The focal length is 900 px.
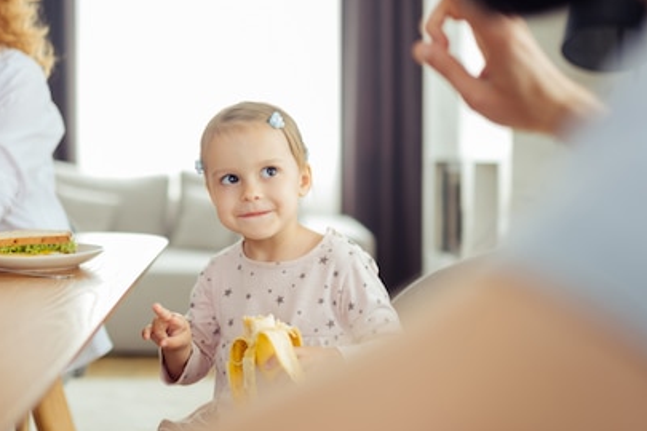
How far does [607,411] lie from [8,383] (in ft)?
1.80

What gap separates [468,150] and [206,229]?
153 cm

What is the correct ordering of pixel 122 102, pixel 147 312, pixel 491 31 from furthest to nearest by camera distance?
pixel 122 102 → pixel 147 312 → pixel 491 31

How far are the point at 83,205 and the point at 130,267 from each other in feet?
12.7

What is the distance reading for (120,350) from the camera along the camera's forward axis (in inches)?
174

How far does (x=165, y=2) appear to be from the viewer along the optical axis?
233 inches

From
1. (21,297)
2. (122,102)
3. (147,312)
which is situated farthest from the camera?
(122,102)

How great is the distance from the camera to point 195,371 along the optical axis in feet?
5.17

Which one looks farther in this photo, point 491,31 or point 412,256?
point 412,256

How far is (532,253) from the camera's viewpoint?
31cm

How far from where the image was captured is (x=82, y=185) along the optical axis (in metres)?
5.33

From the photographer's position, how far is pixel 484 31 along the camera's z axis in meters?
0.77

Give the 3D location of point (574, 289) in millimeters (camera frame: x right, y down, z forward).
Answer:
(82, 24, 302)

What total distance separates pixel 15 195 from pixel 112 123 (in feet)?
13.1

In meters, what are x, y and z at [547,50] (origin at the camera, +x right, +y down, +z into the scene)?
(0.85, -0.63, 3.43)

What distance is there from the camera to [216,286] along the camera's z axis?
67.5 inches

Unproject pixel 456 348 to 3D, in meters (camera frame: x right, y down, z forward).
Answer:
(0.05, 0.05, 0.31)

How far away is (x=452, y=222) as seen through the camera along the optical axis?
5409 mm

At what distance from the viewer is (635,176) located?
301 millimetres

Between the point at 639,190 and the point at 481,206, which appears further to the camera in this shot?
the point at 481,206

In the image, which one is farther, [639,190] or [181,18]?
[181,18]

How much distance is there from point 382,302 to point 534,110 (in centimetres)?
88

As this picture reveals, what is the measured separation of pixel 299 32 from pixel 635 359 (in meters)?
5.90
